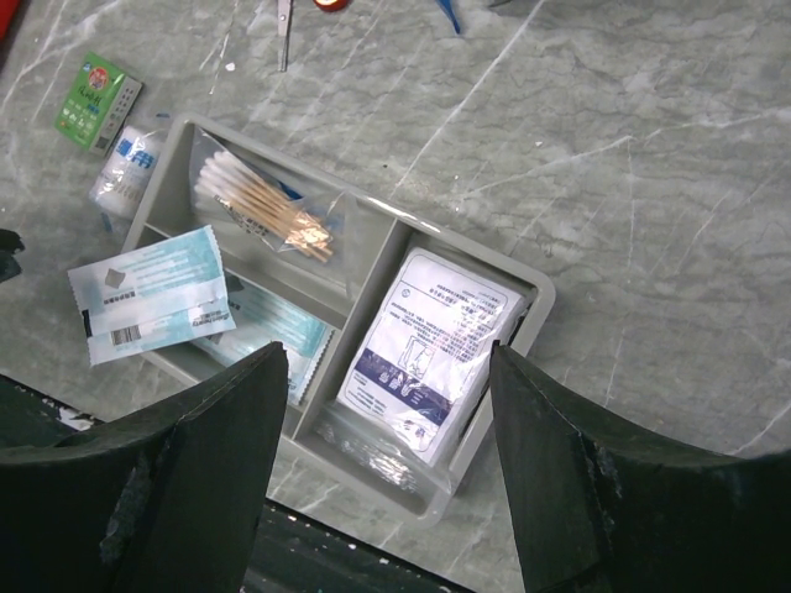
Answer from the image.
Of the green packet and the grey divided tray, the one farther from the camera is the green packet.
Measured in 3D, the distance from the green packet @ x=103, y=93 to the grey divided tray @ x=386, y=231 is 0.220 metres.
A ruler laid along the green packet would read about 0.058 metres.
